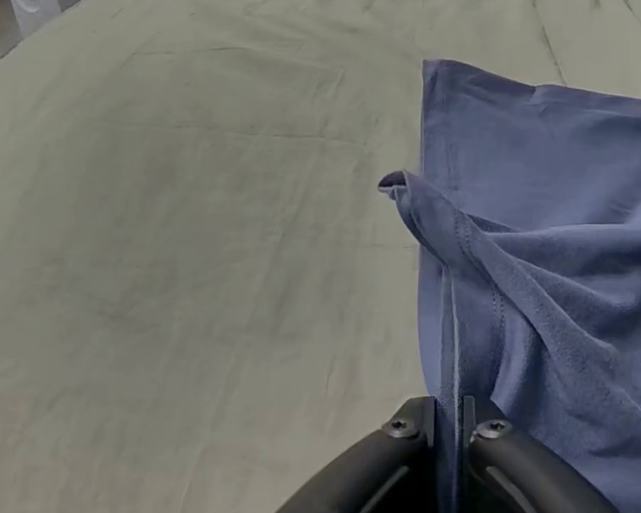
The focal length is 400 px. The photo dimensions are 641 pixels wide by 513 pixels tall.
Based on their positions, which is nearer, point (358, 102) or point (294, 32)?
point (358, 102)

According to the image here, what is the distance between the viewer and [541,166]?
0.223m

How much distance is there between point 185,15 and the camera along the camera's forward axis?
0.474m

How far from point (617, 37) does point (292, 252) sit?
485mm

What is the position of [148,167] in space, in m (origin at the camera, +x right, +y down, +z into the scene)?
(-0.131, -0.061, 0.286)

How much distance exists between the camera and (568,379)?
13.4 cm

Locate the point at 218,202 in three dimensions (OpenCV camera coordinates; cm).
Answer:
(-6.6, -3.3, 25.5)

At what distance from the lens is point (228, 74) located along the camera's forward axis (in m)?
0.352

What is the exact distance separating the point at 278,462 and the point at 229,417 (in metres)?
0.030

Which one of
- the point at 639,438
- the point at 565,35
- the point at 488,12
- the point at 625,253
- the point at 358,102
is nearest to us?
the point at 639,438

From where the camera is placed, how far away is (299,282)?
0.212 metres

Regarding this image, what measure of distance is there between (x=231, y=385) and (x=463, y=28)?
407mm

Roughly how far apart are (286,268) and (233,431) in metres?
0.087

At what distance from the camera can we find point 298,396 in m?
0.177

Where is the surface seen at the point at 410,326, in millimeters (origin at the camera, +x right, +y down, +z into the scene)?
(42, 34, 187)

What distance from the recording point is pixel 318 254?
22.0 centimetres

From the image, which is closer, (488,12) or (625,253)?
(625,253)

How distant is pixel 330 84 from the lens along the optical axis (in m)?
0.321

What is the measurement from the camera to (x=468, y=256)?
16.5 centimetres

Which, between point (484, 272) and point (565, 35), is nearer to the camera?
point (484, 272)

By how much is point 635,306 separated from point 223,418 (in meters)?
0.202

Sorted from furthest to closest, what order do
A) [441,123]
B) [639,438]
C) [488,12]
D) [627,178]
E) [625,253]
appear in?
[488,12] > [441,123] > [627,178] > [625,253] > [639,438]

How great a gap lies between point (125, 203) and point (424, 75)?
0.248 meters
